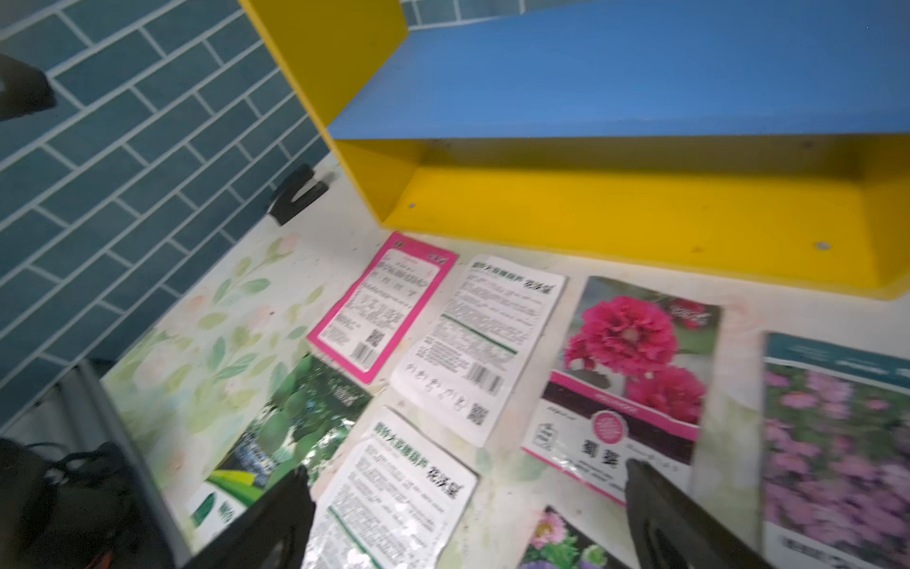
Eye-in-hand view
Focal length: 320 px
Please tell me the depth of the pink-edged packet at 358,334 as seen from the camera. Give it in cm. 37.4 cm.
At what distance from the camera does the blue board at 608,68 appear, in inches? 10.2 in.
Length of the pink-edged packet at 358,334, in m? 0.175 m.
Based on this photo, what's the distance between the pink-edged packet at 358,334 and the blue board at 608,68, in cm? 34.2 cm.
